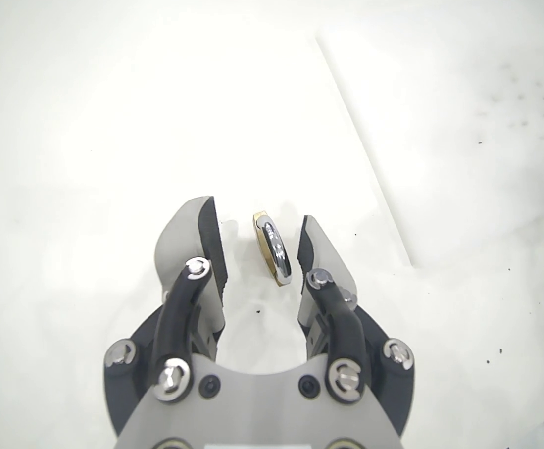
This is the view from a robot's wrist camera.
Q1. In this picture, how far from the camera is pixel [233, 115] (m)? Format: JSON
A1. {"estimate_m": 0.174}

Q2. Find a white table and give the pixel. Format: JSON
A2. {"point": [105, 110]}

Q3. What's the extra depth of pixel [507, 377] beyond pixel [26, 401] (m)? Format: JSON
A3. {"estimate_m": 0.029}

